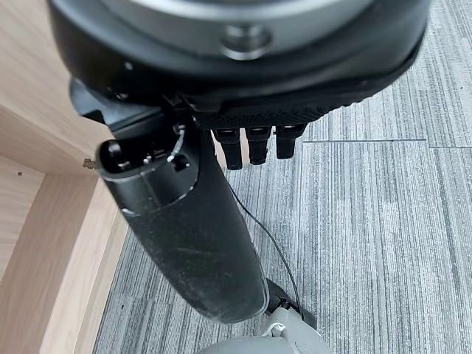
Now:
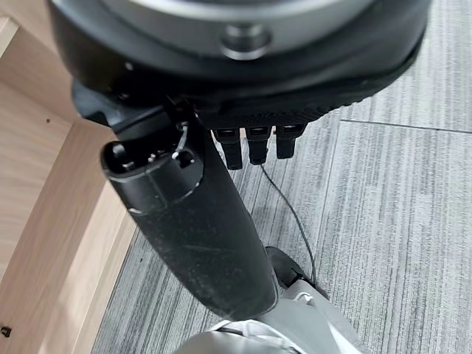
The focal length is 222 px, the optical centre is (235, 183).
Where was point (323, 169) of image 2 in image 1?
[293, 189]
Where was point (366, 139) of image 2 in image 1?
[328, 157]
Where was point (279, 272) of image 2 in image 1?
hidden
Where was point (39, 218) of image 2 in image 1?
[14, 275]
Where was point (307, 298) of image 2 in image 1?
[280, 328]
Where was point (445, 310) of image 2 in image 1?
[429, 316]
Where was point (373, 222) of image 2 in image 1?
[347, 235]
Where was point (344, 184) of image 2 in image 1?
[315, 202]
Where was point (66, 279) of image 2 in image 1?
[44, 337]
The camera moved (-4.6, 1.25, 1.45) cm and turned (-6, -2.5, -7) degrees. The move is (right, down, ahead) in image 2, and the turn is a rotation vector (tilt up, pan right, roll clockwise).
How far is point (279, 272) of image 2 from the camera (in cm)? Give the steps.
In image 1: hidden, so can't triangulate
Depth ~ 52.8 cm
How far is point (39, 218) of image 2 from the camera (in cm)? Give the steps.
In image 1: (14, 275)
Lens distortion: small
With the camera's turn undone = (14, 275) rotated by (6, 2.5, 7) degrees = (31, 221)
Parallax in x = 31 - 39 = -8 px, too small to triangulate
Depth ~ 66.7 cm
